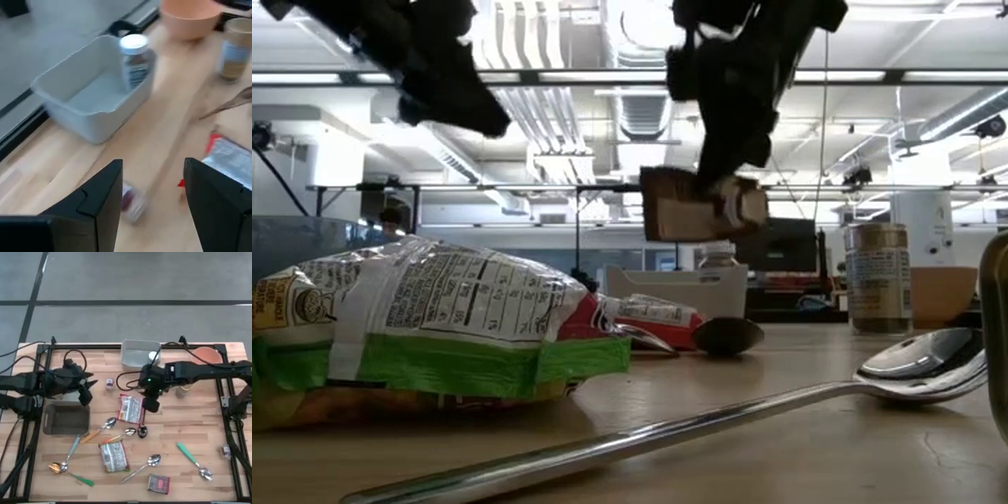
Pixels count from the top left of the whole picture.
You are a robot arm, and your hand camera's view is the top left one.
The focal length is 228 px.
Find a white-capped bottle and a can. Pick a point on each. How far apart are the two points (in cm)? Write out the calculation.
White-capped bottle: pixel (135, 59), depth ≈ 38.2 cm
Can: pixel (237, 48), depth ≈ 40.7 cm
Gap across the image ≈ 18.6 cm
Depth gap = 40.7 - 38.2 = 2.5 cm
Distance = √(gap across the image² + depth gap²) = √(18.6² + 2.5²) = 18.8 cm
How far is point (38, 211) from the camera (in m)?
0.312
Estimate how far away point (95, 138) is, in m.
0.363
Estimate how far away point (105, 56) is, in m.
0.477
